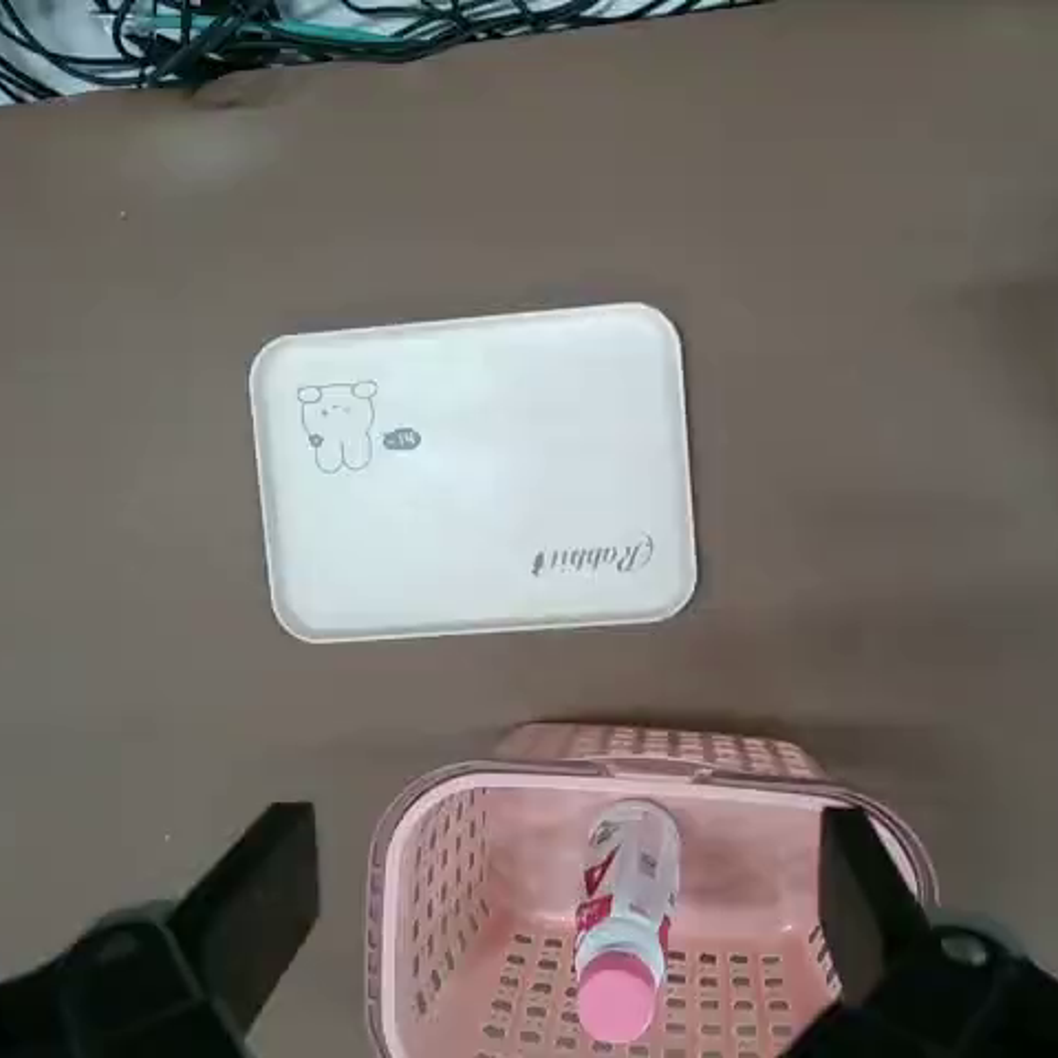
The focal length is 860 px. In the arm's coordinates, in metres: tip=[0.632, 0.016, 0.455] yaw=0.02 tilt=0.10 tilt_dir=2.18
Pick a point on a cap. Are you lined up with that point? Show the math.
Cap: pixel (618, 990)
Spot straight below the gripper: (654, 585)
Gap right in the picture ≈ -0.013 m
Gap up in the picture ≈ -0.182 m
Picture right, in the arm's axes = (cos(yaw), sin(yaw)) = (cos(0.02), sin(0.02)) = (1.000, 0.020)
Picture up, in the arm's axes = (-sin(yaw), cos(yaw)) = (-0.020, 1.000)
Move = gap right * picture right + gap up * picture up = -0.013 * (1.000, 0.020) + (-0.182) * (-0.020, 1.000) = (-0.009, -0.182) m
New position = tip + move = (0.632, 0.016) + (-0.009, -0.182) = (0.623, -0.166) m
Distance to move = sqrt((-0.009)^2 + (-0.182)^2) = 0.182 m
Lined up (within 0.02 m)? 0.182 >= 0.02, so no
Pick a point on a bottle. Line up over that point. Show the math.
Bottle: pixel (631, 849)
Spot straight below the gripper: (654, 585)
Gap right in the picture ≈ -0.012 m
Gap up in the picture ≈ -0.156 m
Picture right, in the arm's axes = (cos(yaw), sin(yaw)) = (cos(0.02), sin(0.02)) = (1.000, 0.020)
Picture up, in the arm's axes = (-sin(yaw), cos(yaw)) = (-0.020, 1.000)
Move = gap right * picture right + gap up * picture up = -0.012 * (1.000, 0.020) + (-0.156) * (-0.020, 1.000) = (-0.009, -0.156) m
New position = tip + move = (0.632, 0.016) + (-0.009, -0.156) = (0.623, -0.140) m
Distance to move = sqrt((-0.009)^2 + (-0.156)^2) = 0.156 m
Already lined up (within 0.02 m)? 0.156 >= 0.02, so no
